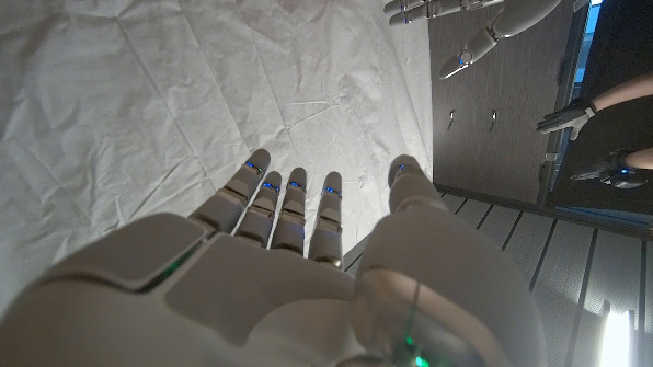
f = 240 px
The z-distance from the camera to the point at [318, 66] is 69cm.
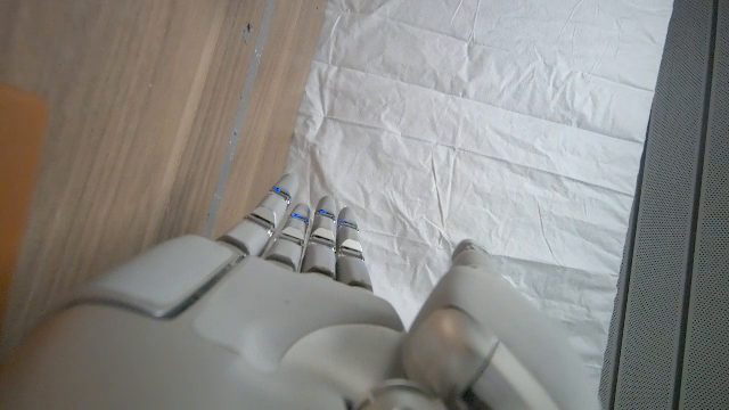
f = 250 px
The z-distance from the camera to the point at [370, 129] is 54cm.
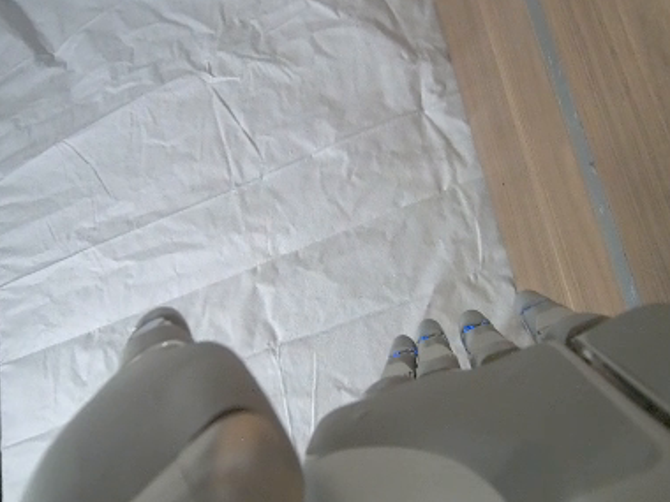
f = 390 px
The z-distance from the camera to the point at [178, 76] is 66cm.
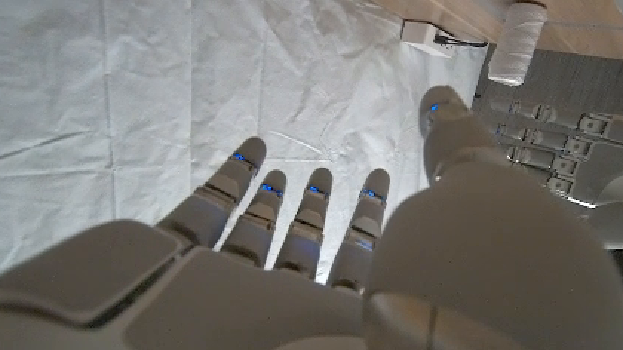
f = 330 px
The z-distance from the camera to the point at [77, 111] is 48cm.
